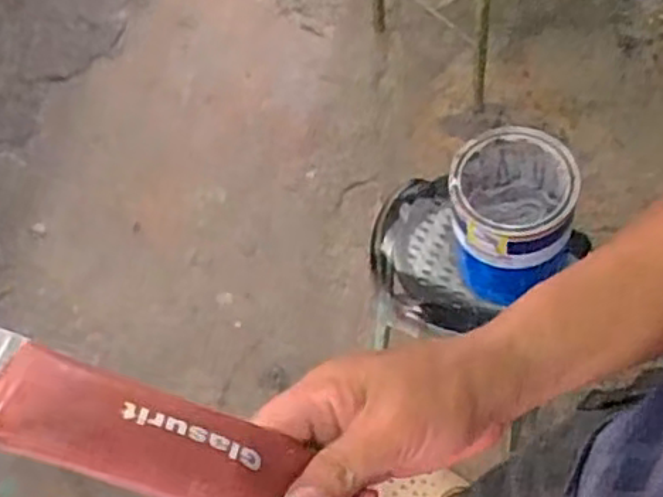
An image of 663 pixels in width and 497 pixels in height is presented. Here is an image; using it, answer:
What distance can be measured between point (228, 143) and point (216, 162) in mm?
50

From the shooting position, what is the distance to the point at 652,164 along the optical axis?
1.712 m

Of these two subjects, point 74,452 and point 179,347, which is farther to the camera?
point 179,347

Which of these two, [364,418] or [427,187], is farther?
[427,187]

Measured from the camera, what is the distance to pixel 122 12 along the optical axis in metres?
2.154

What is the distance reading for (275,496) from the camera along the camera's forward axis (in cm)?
35.1

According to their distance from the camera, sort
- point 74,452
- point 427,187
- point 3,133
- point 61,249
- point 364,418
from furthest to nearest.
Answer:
point 3,133 → point 61,249 → point 427,187 → point 364,418 → point 74,452

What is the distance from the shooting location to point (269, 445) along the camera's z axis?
0.361m

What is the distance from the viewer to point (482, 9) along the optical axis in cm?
178.3

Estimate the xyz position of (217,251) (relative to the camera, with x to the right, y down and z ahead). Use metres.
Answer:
(-0.228, 0.007, 1.745)

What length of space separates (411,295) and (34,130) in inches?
48.72

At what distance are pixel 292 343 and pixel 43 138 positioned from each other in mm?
825

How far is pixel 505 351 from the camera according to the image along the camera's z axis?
39.5 cm

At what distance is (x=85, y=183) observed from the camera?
1934 mm

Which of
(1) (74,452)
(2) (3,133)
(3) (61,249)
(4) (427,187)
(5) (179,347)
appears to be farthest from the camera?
(2) (3,133)

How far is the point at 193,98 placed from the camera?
2001 mm

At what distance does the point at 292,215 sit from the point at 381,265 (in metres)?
0.578

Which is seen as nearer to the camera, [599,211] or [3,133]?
[599,211]

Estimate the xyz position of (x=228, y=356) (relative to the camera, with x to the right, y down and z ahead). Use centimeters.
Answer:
(-19.7, 21.4, 166.0)

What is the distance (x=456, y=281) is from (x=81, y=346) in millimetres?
798

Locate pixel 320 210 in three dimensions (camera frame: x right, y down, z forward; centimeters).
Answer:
(-1.9, -8.2, 179.6)

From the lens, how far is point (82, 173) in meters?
1.952

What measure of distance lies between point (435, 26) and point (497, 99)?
9.67 inches
